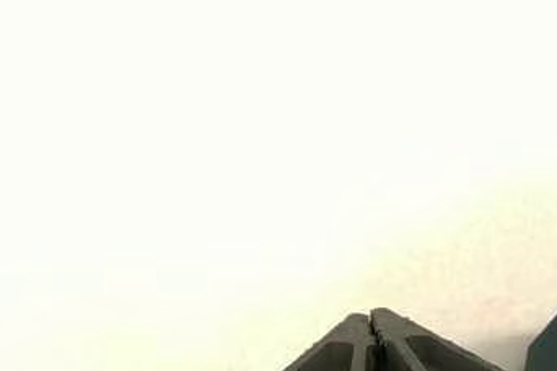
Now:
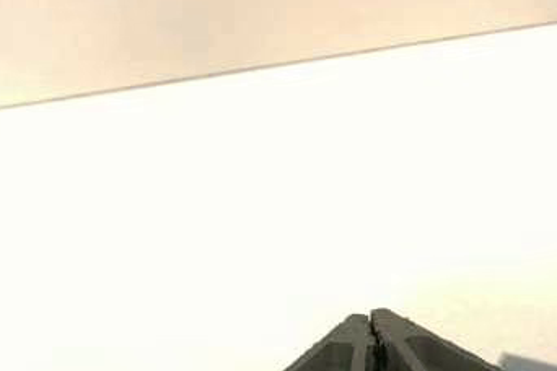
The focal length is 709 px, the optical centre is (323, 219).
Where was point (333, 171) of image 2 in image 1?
[367, 46]
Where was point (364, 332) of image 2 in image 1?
on the gripper
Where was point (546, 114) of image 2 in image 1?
out of view
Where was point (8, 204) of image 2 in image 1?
out of view
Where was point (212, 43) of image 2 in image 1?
out of view
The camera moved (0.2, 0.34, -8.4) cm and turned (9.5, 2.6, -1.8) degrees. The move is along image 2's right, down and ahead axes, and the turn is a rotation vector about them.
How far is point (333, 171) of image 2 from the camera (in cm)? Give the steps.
Same point in image 1: (367, 46)
Lens distortion: small
With the camera's turn undone = (367, 46) rotated by (-9.5, -2.6, 1.8) degrees = (337, 168)
Parallax in x = 337 - 333 = 4 px, too small to triangulate
Depth by eye ~ 51.0 cm
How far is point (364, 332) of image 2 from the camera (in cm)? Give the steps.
Same point in image 1: it moves with the camera, so can't triangulate
Depth by eye ~ 12.8 cm
